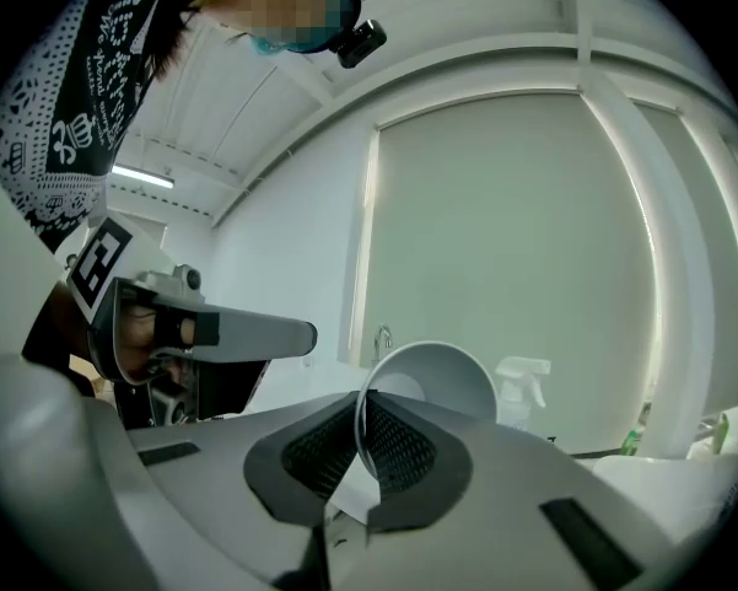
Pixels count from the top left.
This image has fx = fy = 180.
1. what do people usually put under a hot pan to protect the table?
a trivet or heat mat
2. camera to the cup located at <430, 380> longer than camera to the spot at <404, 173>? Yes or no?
no
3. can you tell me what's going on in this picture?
a gripper is holding a pale cup in a bright white room, with a spray bottle and a faucet behind it and a person in patterned clothing at the upper left.
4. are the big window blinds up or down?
the blinds are pulled down.
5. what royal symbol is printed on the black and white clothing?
crown
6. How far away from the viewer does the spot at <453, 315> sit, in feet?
3 ft.
